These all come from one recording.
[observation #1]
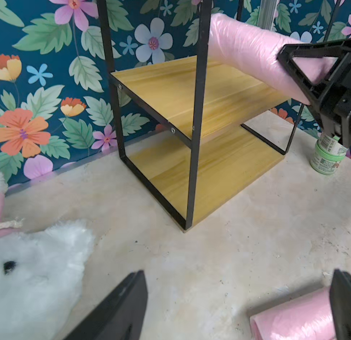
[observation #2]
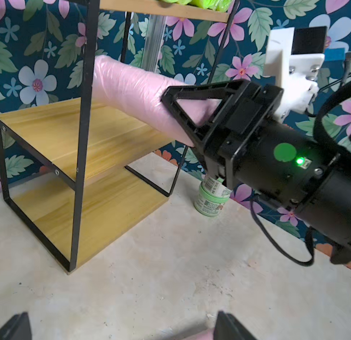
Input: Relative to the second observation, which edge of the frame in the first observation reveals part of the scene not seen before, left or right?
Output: left
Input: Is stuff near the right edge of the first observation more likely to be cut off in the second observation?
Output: no
